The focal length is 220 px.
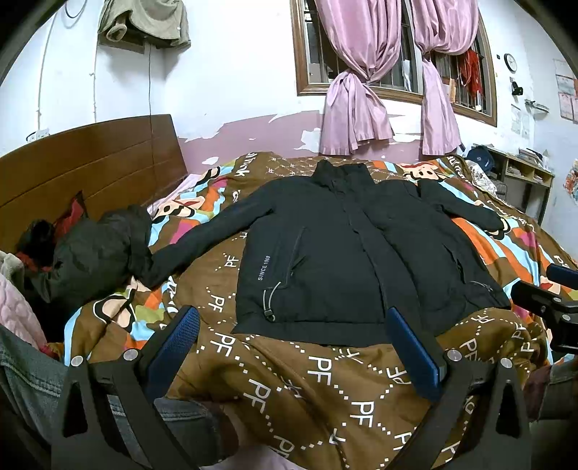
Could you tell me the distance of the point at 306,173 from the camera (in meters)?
1.039

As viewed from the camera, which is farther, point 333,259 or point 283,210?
point 283,210

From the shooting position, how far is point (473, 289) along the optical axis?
0.287m

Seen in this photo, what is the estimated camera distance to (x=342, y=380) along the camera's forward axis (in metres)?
0.174

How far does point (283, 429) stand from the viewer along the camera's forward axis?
0.437 feet

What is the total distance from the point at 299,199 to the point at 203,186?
0.682 m

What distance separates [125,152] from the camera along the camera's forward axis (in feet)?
2.514

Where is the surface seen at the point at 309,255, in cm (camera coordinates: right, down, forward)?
(2.8, 1.9, 32.4)

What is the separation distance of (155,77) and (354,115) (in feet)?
4.376

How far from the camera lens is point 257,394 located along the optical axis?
0.480ft

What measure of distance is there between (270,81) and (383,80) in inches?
30.74

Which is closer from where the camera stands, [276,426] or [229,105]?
[276,426]

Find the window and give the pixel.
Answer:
(408, 67)

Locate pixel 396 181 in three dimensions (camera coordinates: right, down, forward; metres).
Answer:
(0.372, -0.216, 0.693)

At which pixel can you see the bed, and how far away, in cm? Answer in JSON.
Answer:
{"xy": [289, 397], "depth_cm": 15.0}

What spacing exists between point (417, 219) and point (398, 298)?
31.6 centimetres

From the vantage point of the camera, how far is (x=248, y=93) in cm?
117.0

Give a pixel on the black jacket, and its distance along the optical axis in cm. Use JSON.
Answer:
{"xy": [325, 260], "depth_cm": 31.8}

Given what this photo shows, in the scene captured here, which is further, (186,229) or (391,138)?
(391,138)

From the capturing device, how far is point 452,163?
1.103 metres
